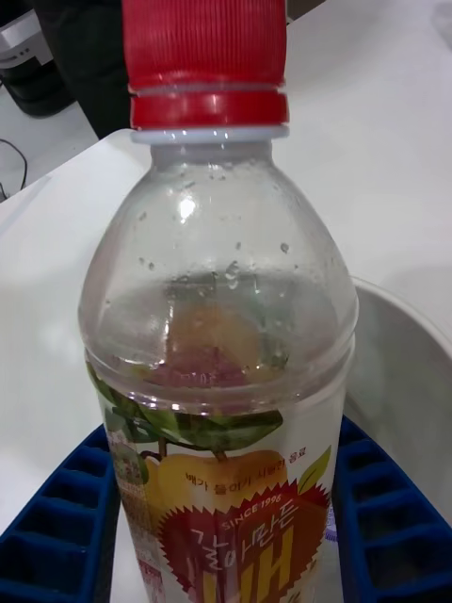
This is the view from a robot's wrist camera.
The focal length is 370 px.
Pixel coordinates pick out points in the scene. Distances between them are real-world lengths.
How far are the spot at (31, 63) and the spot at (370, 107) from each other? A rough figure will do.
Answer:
Approximately 197 cm.
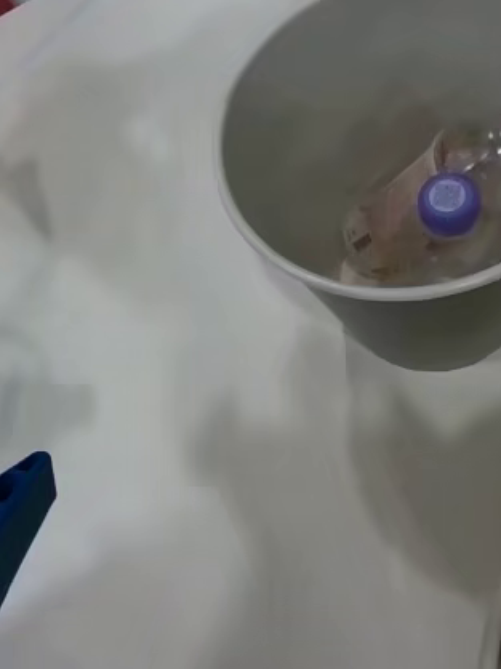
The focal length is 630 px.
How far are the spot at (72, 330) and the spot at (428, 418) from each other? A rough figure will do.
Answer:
Approximately 34 cm.
